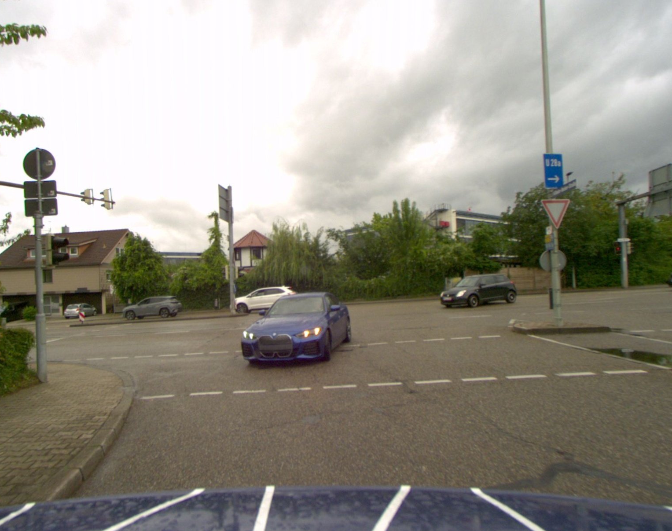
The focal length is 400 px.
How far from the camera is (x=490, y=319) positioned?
16535mm

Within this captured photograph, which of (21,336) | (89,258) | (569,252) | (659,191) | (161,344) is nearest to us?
(21,336)

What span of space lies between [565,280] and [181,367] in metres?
32.5

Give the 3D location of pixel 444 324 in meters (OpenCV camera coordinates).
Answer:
(3.78, 2.18, 15.45)

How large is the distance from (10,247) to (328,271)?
29255 millimetres

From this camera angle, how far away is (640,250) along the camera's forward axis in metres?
34.4

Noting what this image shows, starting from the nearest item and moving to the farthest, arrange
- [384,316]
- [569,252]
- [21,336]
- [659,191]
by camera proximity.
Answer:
[21,336]
[384,316]
[659,191]
[569,252]

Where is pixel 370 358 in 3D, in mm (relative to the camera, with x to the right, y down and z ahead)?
(706, 2161, 9456)

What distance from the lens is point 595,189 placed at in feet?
130

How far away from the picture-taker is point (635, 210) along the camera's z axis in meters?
35.8

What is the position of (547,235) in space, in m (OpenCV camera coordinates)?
(15.09, -2.10, 32.80)

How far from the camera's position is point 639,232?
32.8 m

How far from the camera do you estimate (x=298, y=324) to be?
8.96 m

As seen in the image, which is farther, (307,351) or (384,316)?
(384,316)

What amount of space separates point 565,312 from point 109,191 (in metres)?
19.4

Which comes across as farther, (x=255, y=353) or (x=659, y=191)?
(x=659, y=191)

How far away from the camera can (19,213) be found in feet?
21.4

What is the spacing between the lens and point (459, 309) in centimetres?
2112

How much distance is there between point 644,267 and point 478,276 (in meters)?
11.8

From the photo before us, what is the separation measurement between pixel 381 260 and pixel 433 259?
6.44m

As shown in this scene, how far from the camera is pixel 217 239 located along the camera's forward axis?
3571 cm

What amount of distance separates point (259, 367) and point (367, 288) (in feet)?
85.8
